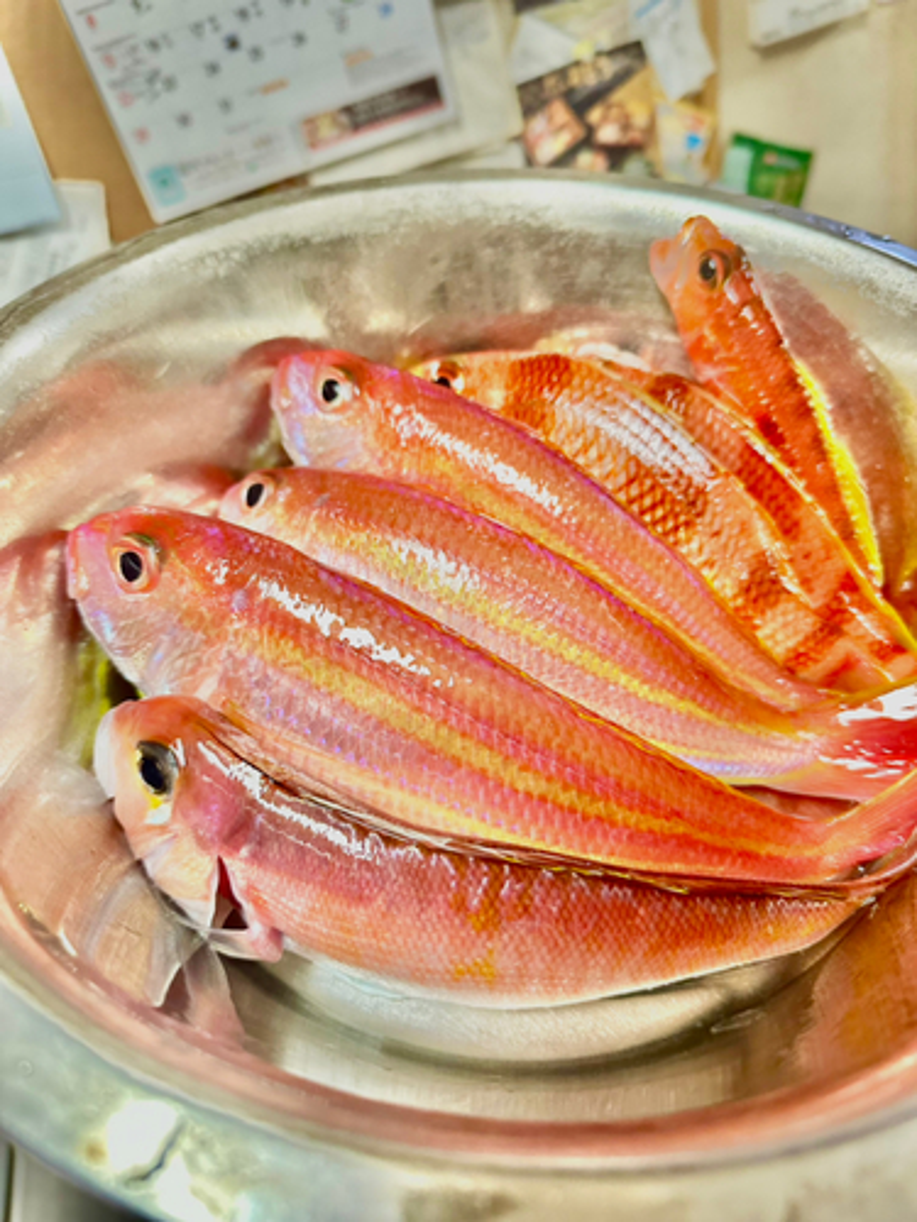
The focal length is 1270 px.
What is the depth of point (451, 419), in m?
0.461
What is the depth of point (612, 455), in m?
0.478
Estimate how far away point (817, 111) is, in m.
0.756
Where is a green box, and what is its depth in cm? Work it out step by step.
Pixel: (766, 169)
Opposite edges: (725, 160), (805, 179)
Size in the image = sqrt((805 - 725)**2 + (179 - 160)**2) = 82 px
True size ~ 5.0 cm
Distance from the camera = focal length * true size / size in the image = 1270 * 5.0 / 82 = 77.4 cm
